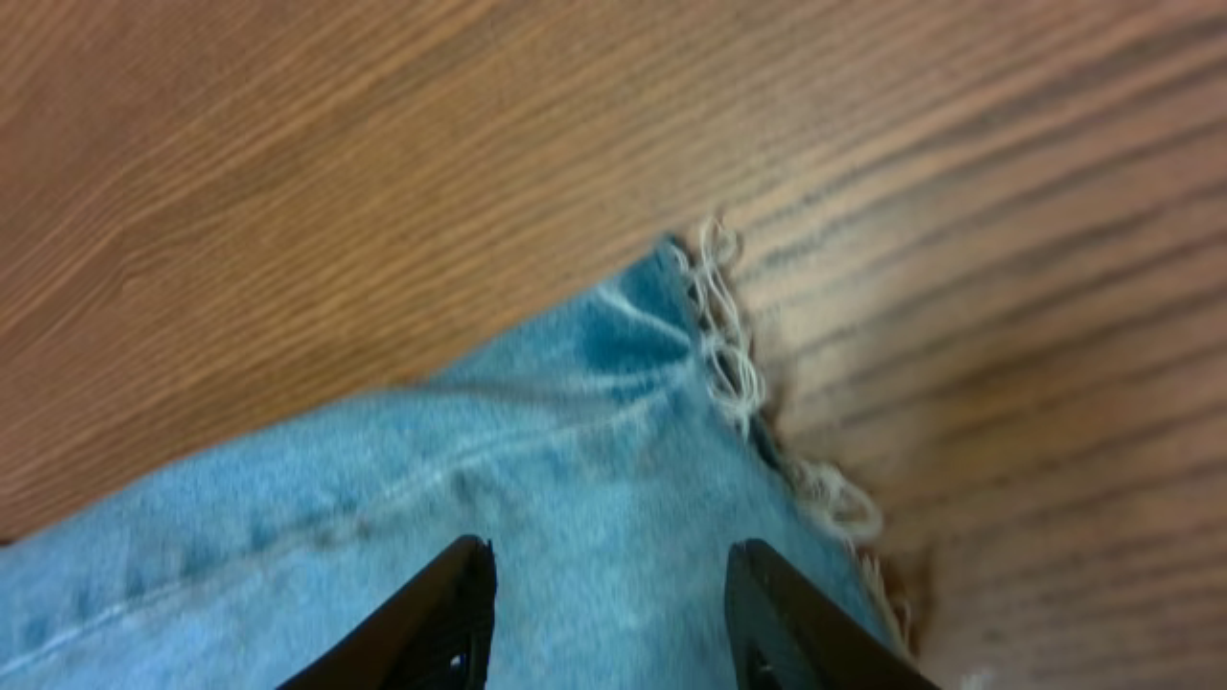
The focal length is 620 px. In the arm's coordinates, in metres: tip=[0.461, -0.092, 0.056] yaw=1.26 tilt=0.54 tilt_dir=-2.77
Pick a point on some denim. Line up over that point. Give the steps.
Denim: at (564, 451)
Spot straight below the gripper: (697, 482)
Offset right in the image ≈ -0.035 m
Offset up in the image ≈ 0.005 m
Image right, in the arm's axes = (cos(yaw), sin(yaw)) = (cos(1.26), sin(1.26)) = (0.306, 0.952)
Image up, in the arm's axes = (-sin(yaw), cos(yaw)) = (-0.952, 0.306)
Move = offset right × image right + offset up × image up = -0.035 × (0.306, 0.952) + 0.005 × (-0.952, 0.306) = (-0.015, -0.032) m
New position = tip + move = (0.461, -0.092) + (-0.015, -0.032) = (0.446, -0.124) m
Length of the move = √((-0.015)² + (-0.032)²) = 0.035 m
Lined up to begin with (within 0.02 m)? 0.035 ≥ 0.02, so no
